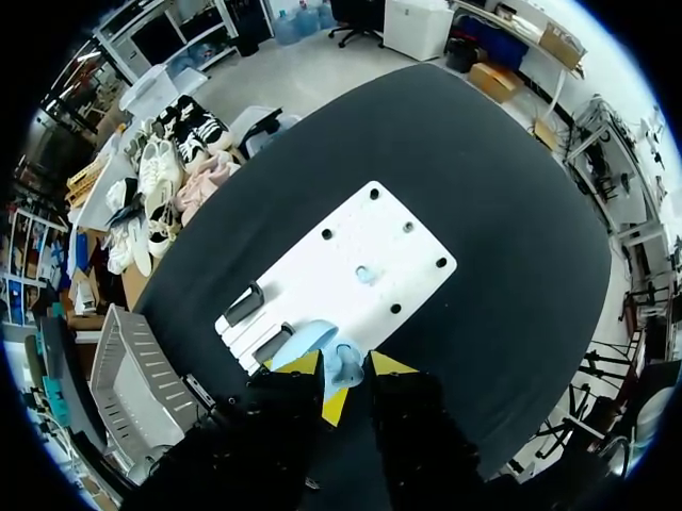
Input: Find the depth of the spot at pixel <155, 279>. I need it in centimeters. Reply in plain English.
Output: The distance between the lens and the spot at pixel <155, 279> is 29.5 cm.
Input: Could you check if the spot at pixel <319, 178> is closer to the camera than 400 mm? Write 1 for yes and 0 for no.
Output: 1
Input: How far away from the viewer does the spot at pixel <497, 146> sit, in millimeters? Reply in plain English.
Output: In camera coordinates, the spot at pixel <497, 146> has a depth of 296 mm.
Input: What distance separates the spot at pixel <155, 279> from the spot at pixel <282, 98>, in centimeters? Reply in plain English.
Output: A straight line from the spot at pixel <155, 279> to the spot at pixel <282, 98> would be 164.9 cm long.
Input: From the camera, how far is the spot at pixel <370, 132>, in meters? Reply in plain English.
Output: The spot at pixel <370, 132> appears at a camera distance of 0.308 m.
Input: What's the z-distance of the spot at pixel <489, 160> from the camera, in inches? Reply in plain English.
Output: In camera coordinates, the spot at pixel <489, 160> has a depth of 11.5 in.
